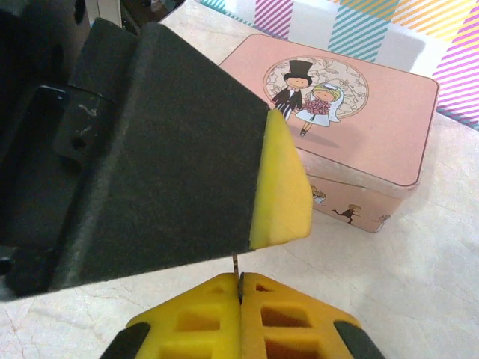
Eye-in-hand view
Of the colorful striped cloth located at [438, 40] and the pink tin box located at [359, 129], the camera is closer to the pink tin box.
